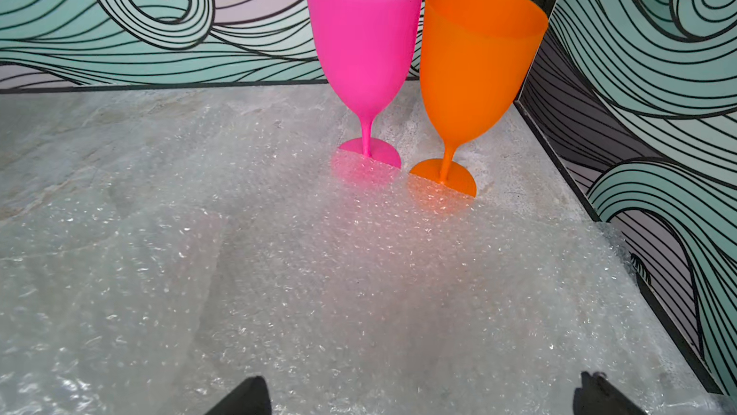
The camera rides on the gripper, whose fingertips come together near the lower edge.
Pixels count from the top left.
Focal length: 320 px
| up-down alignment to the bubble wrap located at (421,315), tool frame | Down 9 centimeters. |
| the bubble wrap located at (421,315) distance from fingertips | 16 centimeters. |
